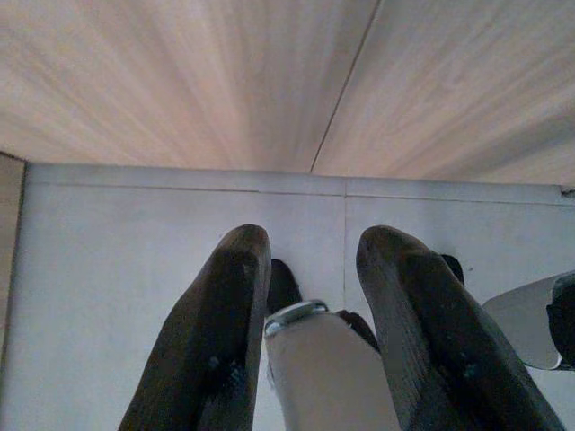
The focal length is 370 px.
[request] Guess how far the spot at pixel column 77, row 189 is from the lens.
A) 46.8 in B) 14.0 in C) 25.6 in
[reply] C)
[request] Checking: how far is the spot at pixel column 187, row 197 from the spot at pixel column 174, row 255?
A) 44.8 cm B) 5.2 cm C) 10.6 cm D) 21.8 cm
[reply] C)
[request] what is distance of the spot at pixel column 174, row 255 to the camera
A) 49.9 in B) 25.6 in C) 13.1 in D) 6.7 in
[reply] B)
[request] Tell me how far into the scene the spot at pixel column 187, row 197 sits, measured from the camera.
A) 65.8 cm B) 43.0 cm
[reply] A)
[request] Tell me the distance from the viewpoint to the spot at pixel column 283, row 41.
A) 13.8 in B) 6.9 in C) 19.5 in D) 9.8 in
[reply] D)
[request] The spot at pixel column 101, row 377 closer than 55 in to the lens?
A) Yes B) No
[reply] A)
